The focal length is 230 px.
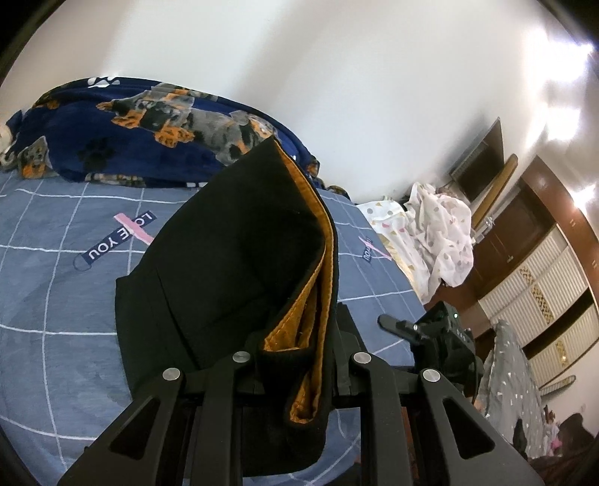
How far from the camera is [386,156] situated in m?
0.872

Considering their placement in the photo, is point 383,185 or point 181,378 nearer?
point 181,378

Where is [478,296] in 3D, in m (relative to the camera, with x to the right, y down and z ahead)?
(3.145, 0.782, 3.103)

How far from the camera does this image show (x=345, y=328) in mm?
373

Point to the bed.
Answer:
(56, 299)

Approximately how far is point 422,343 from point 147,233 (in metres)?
0.385

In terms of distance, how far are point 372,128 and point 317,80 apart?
30.4cm

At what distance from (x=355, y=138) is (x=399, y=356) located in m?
0.707

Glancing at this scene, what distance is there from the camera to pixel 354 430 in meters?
0.258

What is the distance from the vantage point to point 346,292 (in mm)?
461

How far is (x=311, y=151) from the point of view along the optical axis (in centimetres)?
71.6

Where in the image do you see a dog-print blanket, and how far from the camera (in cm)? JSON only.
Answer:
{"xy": [150, 131], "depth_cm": 30.7}

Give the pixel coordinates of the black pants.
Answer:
(225, 269)

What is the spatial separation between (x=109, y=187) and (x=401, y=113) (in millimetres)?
935

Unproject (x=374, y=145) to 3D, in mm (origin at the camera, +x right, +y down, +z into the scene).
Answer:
(290, -419, 800)

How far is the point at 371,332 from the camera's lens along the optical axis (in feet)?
1.374

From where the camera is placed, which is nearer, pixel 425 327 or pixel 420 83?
pixel 425 327

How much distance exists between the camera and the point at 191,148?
1.196 feet

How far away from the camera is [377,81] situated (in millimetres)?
565

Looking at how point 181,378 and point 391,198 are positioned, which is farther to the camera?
point 391,198
